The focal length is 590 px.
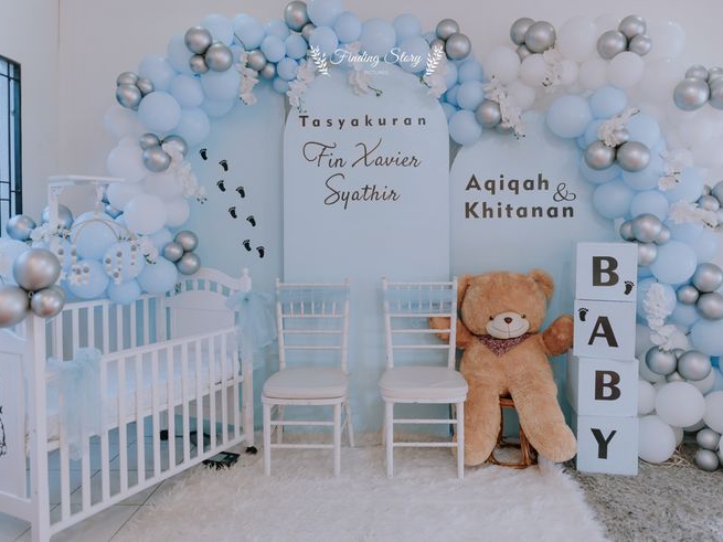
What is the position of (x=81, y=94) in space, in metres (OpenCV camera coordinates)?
(-1.61, -1.02, 3.41)

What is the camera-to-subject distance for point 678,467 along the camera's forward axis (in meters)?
2.63

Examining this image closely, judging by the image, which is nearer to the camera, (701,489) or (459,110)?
(701,489)

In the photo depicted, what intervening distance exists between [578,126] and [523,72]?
38 centimetres

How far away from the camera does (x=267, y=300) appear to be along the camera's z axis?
114 inches

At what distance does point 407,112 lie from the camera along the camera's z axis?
3018 mm

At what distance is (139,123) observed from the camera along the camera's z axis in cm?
288

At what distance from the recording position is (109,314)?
3222 millimetres

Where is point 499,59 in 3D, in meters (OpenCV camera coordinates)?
(0.67, -1.03, 2.82)

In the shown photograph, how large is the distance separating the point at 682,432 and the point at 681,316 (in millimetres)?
567

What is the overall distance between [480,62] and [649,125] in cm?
90

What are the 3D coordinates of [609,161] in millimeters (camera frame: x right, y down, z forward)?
(1138, -500, 2651)

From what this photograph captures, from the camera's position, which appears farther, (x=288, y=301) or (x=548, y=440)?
(x=288, y=301)

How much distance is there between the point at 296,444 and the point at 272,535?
73 centimetres

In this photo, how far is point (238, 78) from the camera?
9.32ft

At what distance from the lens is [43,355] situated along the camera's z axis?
75.3 inches

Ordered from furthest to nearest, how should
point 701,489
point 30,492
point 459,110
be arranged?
1. point 459,110
2. point 701,489
3. point 30,492

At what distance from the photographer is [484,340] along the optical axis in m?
2.91

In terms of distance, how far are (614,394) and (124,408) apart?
2.05m

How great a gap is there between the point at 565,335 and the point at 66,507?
222cm

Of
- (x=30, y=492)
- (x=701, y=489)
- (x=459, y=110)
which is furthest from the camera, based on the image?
(x=459, y=110)

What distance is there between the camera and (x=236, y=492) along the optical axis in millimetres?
2440

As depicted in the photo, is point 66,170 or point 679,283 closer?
point 679,283
